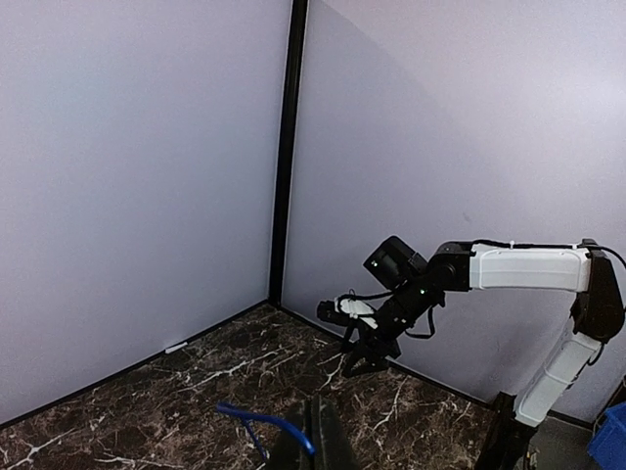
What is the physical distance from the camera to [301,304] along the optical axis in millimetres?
1024

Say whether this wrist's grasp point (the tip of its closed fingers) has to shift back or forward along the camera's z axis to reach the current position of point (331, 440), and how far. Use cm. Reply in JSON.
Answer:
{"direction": "back", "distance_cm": 2.3}

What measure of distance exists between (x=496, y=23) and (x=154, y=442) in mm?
1046

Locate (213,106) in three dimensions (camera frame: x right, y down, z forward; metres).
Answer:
(-0.204, -0.290, 0.695)

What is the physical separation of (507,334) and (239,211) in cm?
72.4

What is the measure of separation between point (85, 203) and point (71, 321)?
0.24 m

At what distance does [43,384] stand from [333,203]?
81.9cm

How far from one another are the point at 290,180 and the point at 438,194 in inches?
16.63

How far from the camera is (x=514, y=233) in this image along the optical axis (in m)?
0.60

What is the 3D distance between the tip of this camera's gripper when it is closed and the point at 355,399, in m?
0.66

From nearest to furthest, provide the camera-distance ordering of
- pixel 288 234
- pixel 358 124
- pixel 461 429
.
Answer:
pixel 461 429 < pixel 358 124 < pixel 288 234

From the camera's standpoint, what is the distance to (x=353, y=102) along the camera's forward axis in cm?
76.3

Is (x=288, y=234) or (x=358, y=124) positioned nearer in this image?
(x=358, y=124)

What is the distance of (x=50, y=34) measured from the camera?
36.7cm

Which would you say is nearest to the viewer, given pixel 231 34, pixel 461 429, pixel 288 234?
pixel 461 429

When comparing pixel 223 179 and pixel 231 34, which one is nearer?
pixel 231 34

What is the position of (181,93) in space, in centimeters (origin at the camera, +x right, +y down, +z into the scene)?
(-25.4, -29.4, 61.9)

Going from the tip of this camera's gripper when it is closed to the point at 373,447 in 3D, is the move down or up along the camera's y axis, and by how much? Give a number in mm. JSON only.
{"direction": "down", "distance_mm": 348}

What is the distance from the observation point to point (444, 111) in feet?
2.08

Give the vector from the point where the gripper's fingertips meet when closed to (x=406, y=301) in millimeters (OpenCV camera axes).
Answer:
(152, 44, 398)

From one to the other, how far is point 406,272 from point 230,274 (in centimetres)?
54.1

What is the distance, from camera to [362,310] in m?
0.52

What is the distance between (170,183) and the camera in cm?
66.9

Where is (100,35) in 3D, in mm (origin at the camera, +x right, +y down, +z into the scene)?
(-358, -350, 438)

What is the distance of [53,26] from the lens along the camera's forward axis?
0.36 meters

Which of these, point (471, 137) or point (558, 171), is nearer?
point (558, 171)

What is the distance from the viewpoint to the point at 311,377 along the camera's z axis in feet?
2.38
